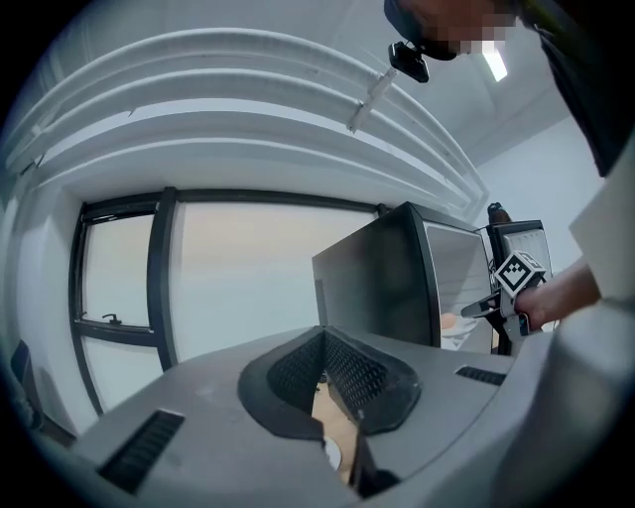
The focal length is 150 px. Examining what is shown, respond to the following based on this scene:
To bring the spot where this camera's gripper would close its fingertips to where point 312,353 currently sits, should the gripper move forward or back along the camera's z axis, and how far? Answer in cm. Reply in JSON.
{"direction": "back", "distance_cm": 2.0}

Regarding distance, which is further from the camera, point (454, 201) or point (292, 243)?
point (454, 201)

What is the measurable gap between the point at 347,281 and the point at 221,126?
0.996 meters

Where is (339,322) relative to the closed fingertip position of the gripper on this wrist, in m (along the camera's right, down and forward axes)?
(0.036, 0.104, 0.205)

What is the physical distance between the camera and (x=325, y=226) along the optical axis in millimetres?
1099

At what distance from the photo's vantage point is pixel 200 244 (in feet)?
2.472

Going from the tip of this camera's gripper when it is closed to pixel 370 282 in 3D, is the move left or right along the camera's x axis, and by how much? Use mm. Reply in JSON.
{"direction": "right", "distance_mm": 70}

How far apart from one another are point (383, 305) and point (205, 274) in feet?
2.997

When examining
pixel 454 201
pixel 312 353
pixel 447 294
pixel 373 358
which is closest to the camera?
pixel 373 358

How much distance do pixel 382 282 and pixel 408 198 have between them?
1.380 metres

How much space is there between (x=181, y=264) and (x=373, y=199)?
4.831ft

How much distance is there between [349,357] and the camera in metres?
0.079

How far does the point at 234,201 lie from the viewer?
882mm

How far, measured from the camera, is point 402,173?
115.1 cm

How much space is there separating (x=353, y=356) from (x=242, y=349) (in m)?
0.064

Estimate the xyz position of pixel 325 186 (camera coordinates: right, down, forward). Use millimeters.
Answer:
(41, -462, 988)

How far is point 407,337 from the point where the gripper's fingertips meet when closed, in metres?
0.127

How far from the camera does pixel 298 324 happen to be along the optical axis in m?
0.854

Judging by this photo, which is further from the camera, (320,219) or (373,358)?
(320,219)

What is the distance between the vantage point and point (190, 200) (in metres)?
0.760

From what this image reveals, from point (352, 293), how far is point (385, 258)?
0.340 feet

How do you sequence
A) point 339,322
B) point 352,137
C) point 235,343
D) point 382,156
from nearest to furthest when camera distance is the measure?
point 339,322 → point 235,343 → point 352,137 → point 382,156

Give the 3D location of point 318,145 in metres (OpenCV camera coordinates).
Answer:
(-0.007, -0.694, 0.849)

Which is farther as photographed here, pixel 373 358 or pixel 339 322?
pixel 339 322

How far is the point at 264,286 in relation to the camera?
2.755 ft

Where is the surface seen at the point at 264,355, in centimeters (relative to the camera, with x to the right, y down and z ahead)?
(-2.9, 5.3, 6.6)

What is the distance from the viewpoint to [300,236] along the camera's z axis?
1002 mm
